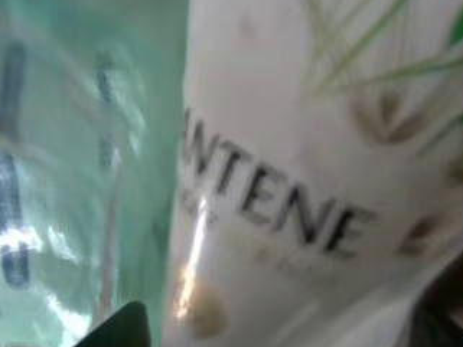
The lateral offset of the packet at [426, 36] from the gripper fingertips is 2.1 cm to the right.
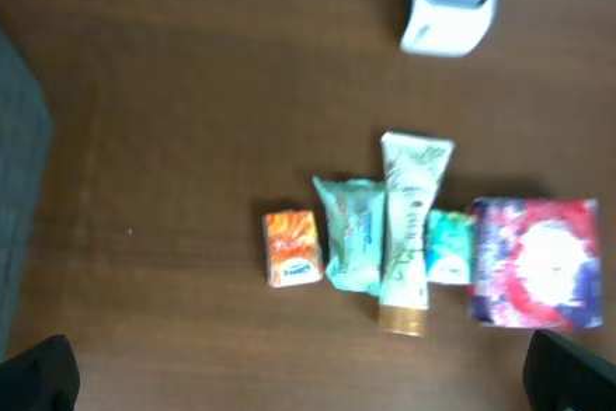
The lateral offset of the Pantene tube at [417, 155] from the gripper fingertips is 12.3 cm to the right.
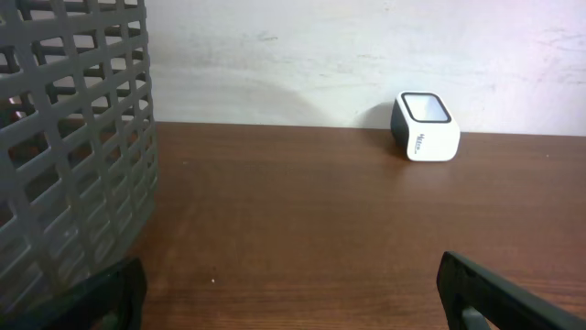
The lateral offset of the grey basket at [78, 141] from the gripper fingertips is 14.6 cm to the left.
